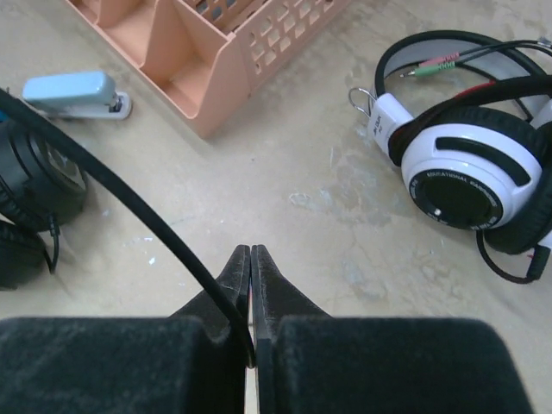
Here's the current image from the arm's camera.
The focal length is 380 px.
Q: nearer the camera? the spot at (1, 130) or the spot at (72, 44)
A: The spot at (1, 130)
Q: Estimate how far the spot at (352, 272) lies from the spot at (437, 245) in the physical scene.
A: 77 millimeters
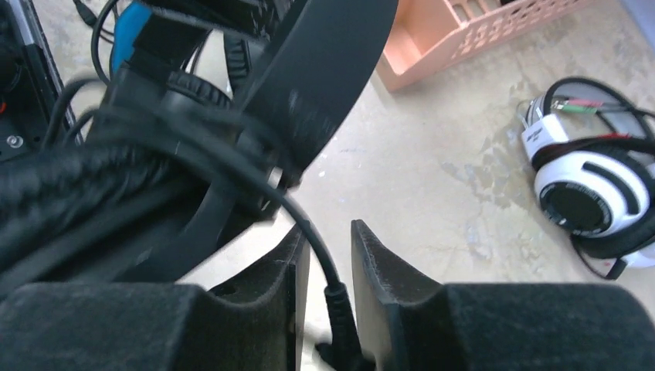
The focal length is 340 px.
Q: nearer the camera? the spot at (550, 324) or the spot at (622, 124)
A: The spot at (550, 324)
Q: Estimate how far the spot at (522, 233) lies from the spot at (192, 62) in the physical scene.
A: 438 millimeters
